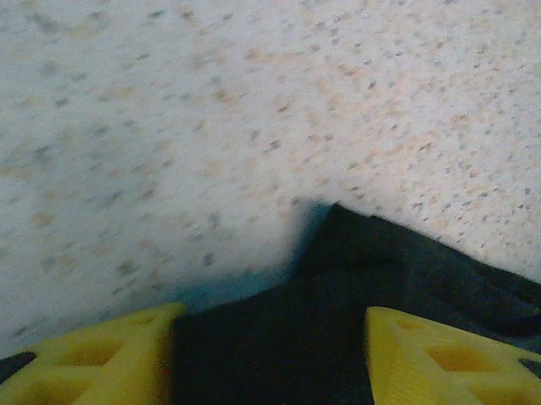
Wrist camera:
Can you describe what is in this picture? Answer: A dark cloth lies on a pale speckled surface, with two yellow gripper fingers at the bottom edge.
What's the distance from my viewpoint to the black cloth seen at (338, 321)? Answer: Approx. 9.9 centimetres
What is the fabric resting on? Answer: The fabric is on a light surface with small brown and grey specks.
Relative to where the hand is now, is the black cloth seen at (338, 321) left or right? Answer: Right
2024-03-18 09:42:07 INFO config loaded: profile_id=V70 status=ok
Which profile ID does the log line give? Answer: V70
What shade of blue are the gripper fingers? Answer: They are yellow, not blue.
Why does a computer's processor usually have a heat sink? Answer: It draws heat away from the processor so it doesn't overheat.
